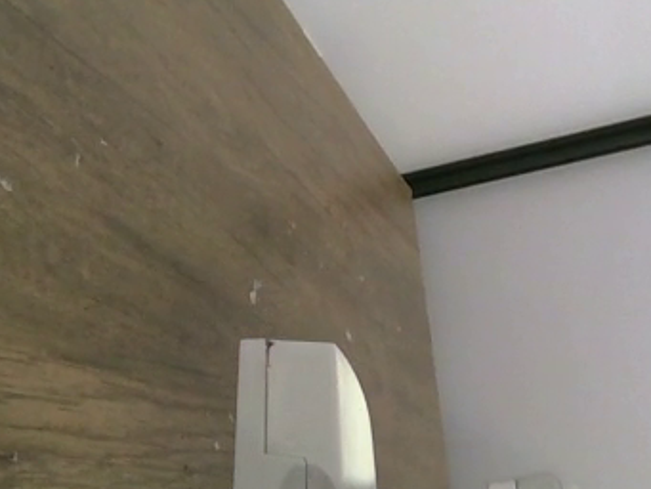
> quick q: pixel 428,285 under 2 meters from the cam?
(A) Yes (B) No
A
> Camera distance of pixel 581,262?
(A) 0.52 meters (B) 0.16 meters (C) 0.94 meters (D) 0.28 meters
C
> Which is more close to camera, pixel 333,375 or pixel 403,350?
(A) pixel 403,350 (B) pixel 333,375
B
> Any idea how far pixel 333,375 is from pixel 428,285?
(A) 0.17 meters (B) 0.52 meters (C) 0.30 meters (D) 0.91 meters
D
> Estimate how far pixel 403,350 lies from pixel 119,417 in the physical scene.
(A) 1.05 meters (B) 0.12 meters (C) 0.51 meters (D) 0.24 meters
C
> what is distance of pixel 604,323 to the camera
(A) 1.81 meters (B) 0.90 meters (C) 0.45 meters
B
